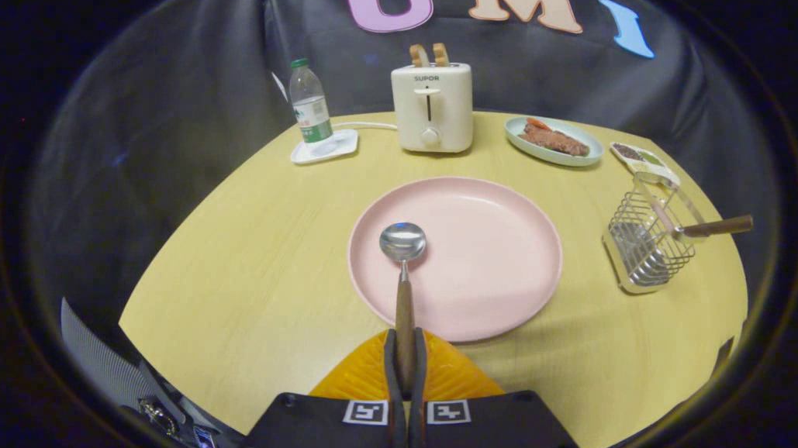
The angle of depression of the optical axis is 45 degrees.
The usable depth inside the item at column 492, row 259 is 2.5 cm.
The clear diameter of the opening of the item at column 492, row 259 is 20.1 cm.
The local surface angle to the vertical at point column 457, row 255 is 89 degrees.
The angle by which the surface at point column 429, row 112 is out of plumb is 1 degree.
